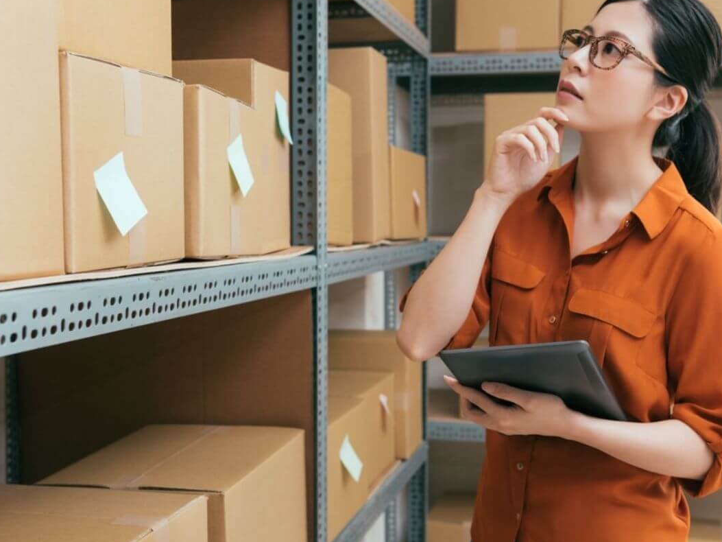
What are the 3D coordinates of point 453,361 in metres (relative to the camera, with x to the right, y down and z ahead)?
(0.13, 0.12, 1.31)

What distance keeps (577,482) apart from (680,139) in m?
0.58

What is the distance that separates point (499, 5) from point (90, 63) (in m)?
2.09

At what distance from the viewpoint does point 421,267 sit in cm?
293

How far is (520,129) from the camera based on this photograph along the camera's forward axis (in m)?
1.40

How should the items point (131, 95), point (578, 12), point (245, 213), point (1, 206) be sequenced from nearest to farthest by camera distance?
1. point (1, 206)
2. point (131, 95)
3. point (245, 213)
4. point (578, 12)

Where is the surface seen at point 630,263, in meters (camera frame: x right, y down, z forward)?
(0.38, -0.01, 1.37)

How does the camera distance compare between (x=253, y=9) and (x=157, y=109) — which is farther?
(x=253, y=9)

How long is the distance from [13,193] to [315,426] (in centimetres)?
91

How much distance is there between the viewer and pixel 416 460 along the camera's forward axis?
263 cm

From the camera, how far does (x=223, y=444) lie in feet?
4.91

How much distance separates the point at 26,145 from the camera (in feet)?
2.73

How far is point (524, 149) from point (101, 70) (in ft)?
2.21

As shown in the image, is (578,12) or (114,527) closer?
(114,527)

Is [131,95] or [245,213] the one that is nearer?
[131,95]

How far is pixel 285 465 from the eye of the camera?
4.95 feet

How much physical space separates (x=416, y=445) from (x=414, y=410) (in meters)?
0.11

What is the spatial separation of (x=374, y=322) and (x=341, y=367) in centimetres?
62

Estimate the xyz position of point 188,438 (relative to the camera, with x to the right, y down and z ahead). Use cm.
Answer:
(-28, 27, 154)

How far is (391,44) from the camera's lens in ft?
8.69

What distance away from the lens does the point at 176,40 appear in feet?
5.57

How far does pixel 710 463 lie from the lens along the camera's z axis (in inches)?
53.0

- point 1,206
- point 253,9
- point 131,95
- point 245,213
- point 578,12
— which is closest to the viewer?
point 1,206
